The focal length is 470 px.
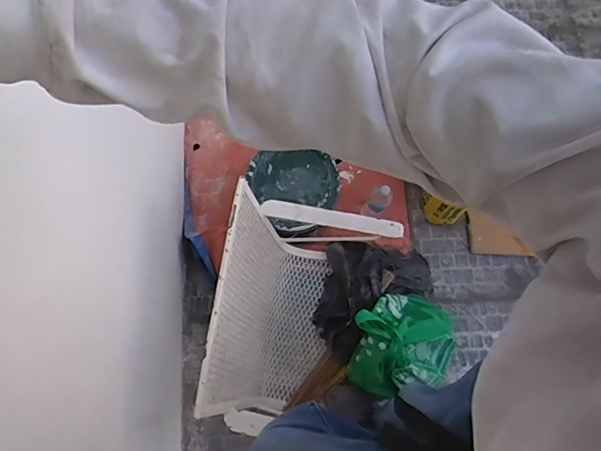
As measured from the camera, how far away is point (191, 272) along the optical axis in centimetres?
167.6

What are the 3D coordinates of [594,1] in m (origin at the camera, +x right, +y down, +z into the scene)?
(1.348, -1.028, 2.266)

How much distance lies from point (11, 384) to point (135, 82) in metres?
0.989

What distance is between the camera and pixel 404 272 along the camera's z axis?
1441mm

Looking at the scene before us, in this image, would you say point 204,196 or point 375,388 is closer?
point 375,388

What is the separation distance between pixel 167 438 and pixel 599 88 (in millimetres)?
1529

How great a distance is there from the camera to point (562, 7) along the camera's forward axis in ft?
7.481

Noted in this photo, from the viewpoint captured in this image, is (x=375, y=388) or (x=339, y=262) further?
(x=339, y=262)

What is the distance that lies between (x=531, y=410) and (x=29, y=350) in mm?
1027

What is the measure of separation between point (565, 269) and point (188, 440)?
1.551 meters

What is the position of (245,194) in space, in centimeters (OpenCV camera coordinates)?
(-13.4, -7.4, 112.1)

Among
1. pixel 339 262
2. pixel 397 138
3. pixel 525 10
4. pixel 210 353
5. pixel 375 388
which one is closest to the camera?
pixel 397 138

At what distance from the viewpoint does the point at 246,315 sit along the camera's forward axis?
1186mm

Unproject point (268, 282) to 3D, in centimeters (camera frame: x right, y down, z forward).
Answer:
(-9.3, 16.4, 133.2)

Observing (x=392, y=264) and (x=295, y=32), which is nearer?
(x=295, y=32)

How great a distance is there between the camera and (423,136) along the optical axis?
249 mm

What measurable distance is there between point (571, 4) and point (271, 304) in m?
2.074

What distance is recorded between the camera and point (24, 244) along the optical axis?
104.9cm

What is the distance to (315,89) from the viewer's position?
250 mm

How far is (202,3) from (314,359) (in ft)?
4.303

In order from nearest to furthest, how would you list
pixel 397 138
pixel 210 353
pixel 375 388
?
pixel 397 138 < pixel 210 353 < pixel 375 388

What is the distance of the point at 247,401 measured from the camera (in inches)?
48.46

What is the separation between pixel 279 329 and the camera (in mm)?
1359
